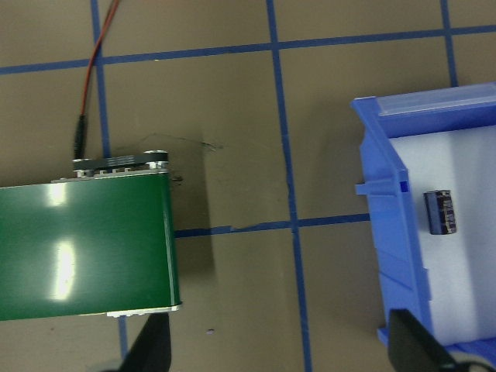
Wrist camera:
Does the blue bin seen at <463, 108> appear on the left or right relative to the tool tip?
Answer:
Looks like right.
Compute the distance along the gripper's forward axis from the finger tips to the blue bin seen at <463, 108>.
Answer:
Around 26.9 cm to go.
